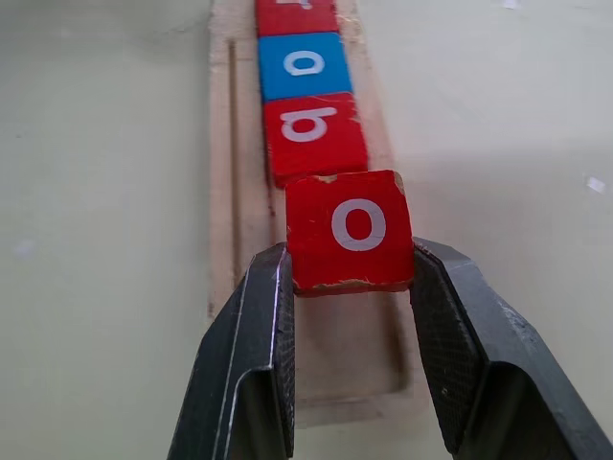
Which object lies further away from the lens, the point at x=428, y=365 or the wooden tray seen at x=223, y=192?

The wooden tray seen at x=223, y=192

Which object lies further away from the lens, the point at x=142, y=39 or the point at x=214, y=234?

The point at x=142, y=39

Which object lies further away from the lens, the point at x=231, y=148 or the point at x=285, y=403?

The point at x=231, y=148

Give me the direct distance from the wooden tray seen at x=223, y=192 to the point at x=231, y=148.

1.6 centimeters

What is the Euclidean distance between the point at x=142, y=39 and the point at x=428, y=365?

15.7 centimeters

How far away does the point at x=326, y=331 sit from the point where this was shot?

10.2 centimeters

In this picture, how far from the camera is the point at x=399, y=384?

9.6 centimeters

